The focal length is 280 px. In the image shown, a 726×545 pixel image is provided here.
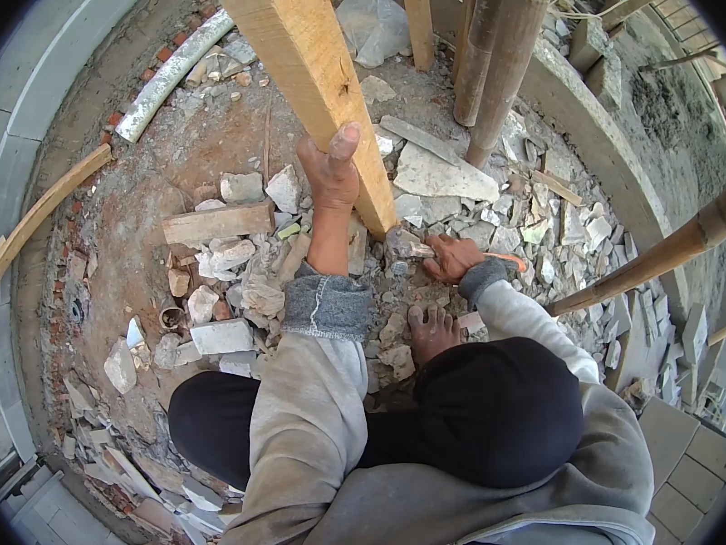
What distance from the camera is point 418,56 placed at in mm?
555

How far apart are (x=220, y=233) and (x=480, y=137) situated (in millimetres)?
570

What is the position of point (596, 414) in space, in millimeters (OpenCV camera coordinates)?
(254, 152, 191)

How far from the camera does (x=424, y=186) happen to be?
1.896 feet

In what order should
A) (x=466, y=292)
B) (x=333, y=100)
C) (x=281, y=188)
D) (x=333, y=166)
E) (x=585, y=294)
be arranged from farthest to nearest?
(x=281, y=188), (x=466, y=292), (x=585, y=294), (x=333, y=166), (x=333, y=100)

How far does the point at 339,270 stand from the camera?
0.301m

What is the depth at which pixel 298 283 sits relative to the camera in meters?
0.287

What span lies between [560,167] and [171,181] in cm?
103.1

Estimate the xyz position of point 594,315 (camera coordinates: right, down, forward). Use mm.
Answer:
(710, 126, 632)

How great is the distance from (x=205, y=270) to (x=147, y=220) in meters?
0.264

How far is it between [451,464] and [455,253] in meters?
0.347

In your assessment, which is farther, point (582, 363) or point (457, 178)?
point (457, 178)

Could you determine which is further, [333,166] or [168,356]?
[168,356]

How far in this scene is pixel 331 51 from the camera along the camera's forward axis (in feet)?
0.519

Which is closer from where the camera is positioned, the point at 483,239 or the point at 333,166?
the point at 333,166

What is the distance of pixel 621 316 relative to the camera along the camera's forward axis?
0.629 metres

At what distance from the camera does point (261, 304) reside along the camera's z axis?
0.577 m

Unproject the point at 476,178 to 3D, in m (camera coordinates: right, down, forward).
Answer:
(0.261, -0.217, 0.581)

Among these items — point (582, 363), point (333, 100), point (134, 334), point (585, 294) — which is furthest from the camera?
point (134, 334)

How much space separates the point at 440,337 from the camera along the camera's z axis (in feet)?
1.790

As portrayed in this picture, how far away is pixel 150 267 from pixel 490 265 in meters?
0.827

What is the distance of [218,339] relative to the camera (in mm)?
588

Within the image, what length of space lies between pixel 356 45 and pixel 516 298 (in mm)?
714
